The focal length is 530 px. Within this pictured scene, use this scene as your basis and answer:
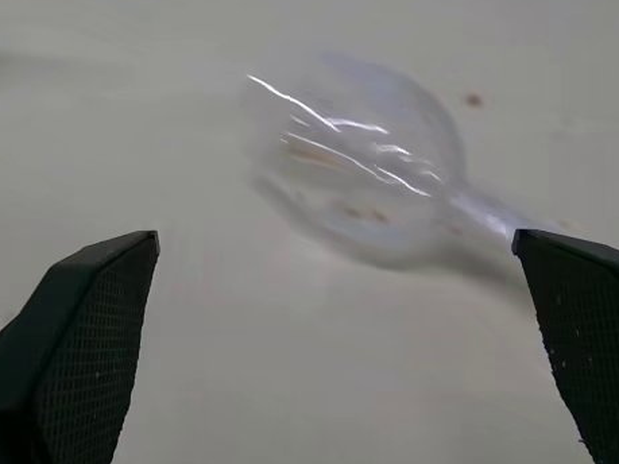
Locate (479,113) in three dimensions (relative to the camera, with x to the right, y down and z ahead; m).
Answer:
(0.085, -0.060, 0.276)

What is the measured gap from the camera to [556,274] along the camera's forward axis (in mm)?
93

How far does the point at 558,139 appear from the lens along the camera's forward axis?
0.27 metres

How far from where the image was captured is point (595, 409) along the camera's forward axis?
8.2cm

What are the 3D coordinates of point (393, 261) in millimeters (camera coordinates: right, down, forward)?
(31, 11, 211)

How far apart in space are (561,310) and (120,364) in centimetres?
7.0

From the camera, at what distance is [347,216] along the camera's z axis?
0.23m

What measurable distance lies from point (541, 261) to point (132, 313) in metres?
0.07

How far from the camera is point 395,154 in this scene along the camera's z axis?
0.24m

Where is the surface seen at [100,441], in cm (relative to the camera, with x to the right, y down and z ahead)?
(-2.8, 2.8, 7.4)

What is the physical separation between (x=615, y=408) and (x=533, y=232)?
34mm

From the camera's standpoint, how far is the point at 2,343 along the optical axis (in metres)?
0.06

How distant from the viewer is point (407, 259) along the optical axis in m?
0.21

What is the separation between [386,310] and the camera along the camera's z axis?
19.5 centimetres

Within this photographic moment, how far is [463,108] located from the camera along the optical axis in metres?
0.28
